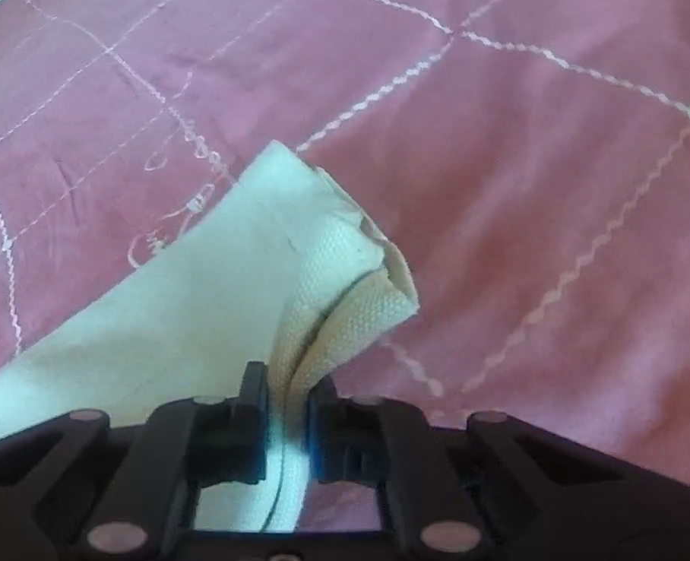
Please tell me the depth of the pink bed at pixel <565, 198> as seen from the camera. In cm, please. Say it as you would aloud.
Nineteen centimetres.

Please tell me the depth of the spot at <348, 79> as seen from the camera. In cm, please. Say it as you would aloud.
Twenty-eight centimetres.

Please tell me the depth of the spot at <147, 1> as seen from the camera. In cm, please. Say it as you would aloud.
Forty-five centimetres.

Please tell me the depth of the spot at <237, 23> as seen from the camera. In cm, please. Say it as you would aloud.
Thirty-five centimetres.

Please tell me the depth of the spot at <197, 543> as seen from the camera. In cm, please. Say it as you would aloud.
Six centimetres.

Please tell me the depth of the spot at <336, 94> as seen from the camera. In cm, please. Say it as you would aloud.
Twenty-seven centimetres.

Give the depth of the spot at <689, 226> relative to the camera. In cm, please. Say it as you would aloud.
Sixteen centimetres.

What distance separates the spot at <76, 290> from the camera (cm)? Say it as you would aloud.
Twenty-five centimetres.

